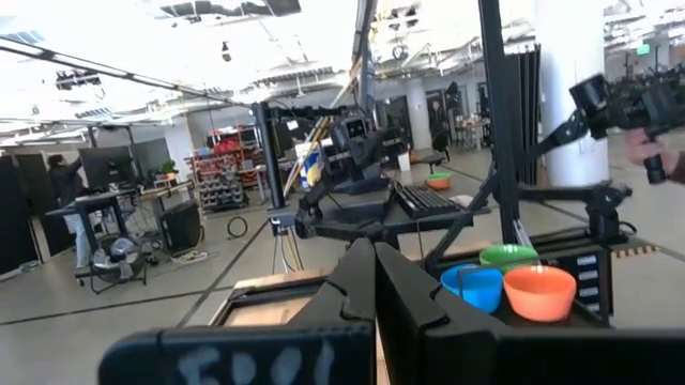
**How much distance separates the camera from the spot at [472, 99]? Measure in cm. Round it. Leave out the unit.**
436

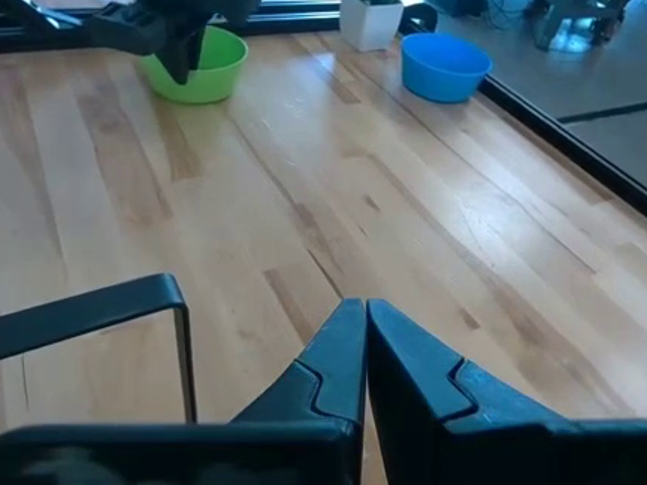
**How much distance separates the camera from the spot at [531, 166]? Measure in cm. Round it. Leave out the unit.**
54

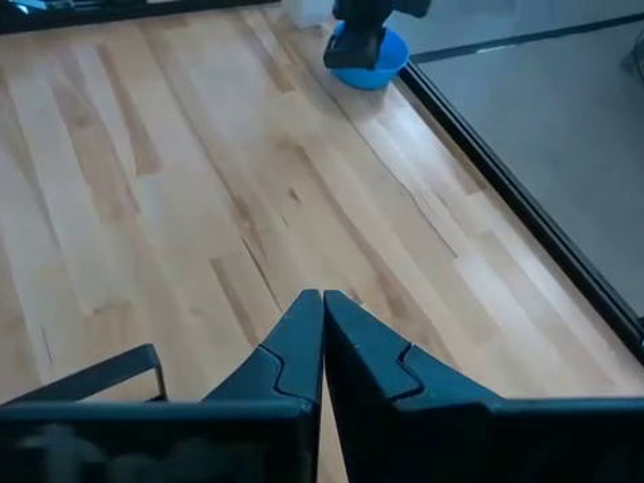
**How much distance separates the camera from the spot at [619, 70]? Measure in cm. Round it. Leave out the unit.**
275

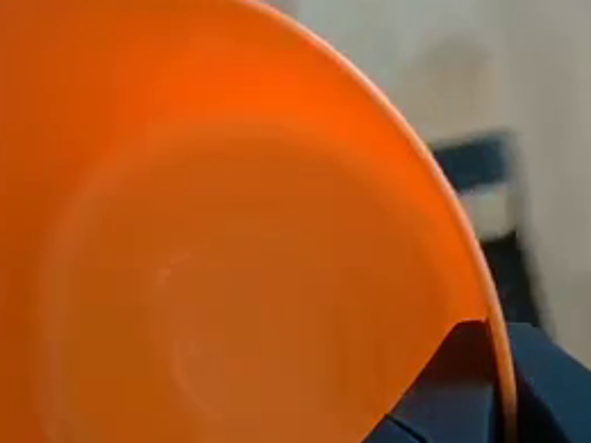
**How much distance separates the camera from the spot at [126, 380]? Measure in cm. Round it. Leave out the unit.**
16

